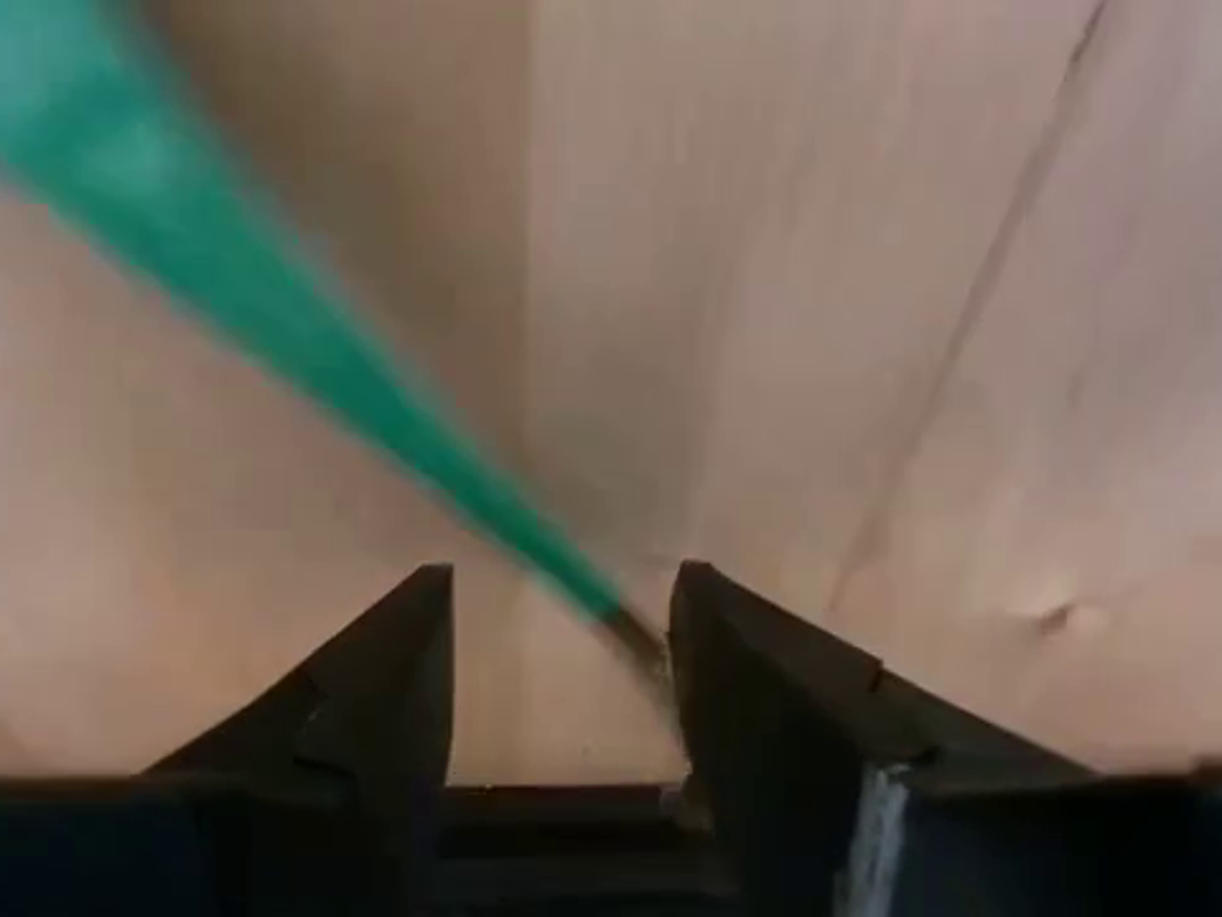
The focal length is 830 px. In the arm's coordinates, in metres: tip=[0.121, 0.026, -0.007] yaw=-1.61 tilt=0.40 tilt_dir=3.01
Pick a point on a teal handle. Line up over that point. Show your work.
Teal handle: at (319, 332)
Spot straight below the gripper: (578, 588)
Offset right in the picture ≈ -0.027 m
Offset up in the picture ≈ 0.044 m
Picture right, in the arm's axes = (cos(yaw), sin(yaw)) = (cos(-1.61), sin(-1.61)) = (-0.039, -0.999)
Picture up, in the arm's axes = (-sin(yaw), cos(yaw)) = (0.999, -0.039)
Move = offset right · picture right + offset up · picture up = -0.027 · (-0.039, -0.999) + 0.044 · (0.999, -0.039) = (0.045, 0.025) m
Goal = tip + move = (0.121, 0.026) + (0.045, 0.025) = (0.166, 0.051) m
Length of the move = √(0.045² + 0.025²) = 0.051 m
Already lined up (within 0.02 m)? 0.051 ≥ 0.02, so no
